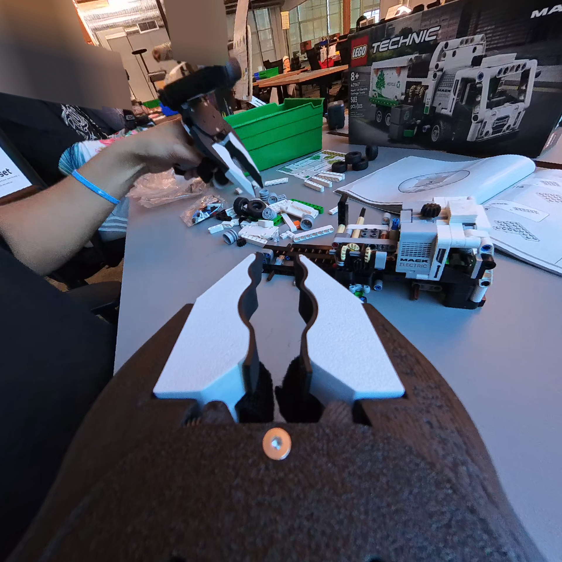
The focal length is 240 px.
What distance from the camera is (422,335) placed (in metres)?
0.184

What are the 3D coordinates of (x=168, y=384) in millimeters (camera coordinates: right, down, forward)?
(-31, 29, 65)

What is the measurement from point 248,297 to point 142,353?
0.140 ft

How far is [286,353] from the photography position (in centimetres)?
19.7

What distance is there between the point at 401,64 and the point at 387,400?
57.2 cm

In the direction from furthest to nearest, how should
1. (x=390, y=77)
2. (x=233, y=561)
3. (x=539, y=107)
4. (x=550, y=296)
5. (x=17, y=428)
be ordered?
1. (x=390, y=77)
2. (x=539, y=107)
3. (x=550, y=296)
4. (x=17, y=428)
5. (x=233, y=561)

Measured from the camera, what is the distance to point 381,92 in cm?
46.4

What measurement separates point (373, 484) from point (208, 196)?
0.497 meters

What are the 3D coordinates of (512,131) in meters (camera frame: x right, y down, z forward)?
(0.346, -0.222, 0.352)

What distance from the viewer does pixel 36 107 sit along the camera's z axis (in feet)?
2.255

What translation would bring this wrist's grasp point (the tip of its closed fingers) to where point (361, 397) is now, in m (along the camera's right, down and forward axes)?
(0.022, 0.046, -0.090)

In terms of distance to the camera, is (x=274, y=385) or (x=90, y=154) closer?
(x=274, y=385)

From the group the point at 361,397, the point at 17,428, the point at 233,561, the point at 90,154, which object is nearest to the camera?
the point at 233,561

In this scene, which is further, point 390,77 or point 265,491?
point 390,77

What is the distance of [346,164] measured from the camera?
451mm

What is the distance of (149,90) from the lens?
4.935 m

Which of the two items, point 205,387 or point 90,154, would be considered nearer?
point 205,387

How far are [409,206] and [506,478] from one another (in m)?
0.188

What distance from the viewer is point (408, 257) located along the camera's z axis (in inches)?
7.26

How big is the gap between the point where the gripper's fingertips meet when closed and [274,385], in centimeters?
9.9

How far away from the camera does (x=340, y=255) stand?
0.204 meters

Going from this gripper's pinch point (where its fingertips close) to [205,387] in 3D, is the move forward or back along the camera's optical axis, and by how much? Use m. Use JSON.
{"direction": "back", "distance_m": 0.088}

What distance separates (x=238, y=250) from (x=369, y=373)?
0.280 meters

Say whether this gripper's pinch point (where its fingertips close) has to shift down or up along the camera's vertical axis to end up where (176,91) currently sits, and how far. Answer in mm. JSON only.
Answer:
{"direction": "up", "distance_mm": 250}

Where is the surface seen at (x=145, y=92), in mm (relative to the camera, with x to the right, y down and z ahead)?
(-2862, -3982, 4984)

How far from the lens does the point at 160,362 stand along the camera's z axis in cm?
7.1

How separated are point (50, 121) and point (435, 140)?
1.046 metres
